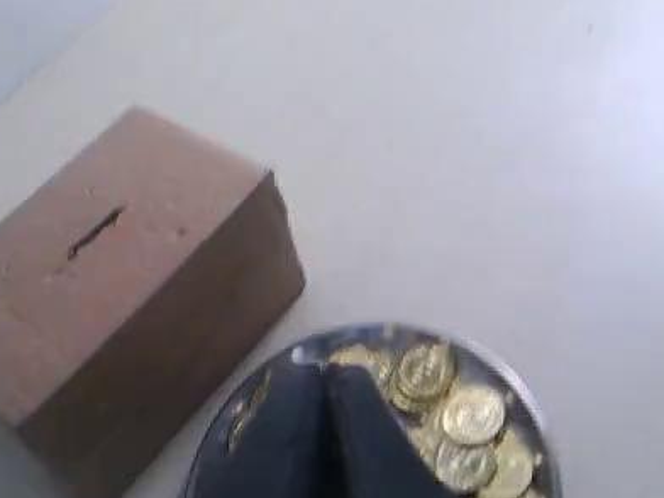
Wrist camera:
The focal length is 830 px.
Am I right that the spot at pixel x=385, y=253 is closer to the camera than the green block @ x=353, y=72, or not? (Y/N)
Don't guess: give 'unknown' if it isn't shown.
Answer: unknown
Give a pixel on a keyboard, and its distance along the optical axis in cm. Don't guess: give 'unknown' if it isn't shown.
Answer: unknown
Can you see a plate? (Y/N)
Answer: Y
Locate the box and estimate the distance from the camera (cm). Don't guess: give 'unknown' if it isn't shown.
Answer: x=107, y=317, 44.3 cm
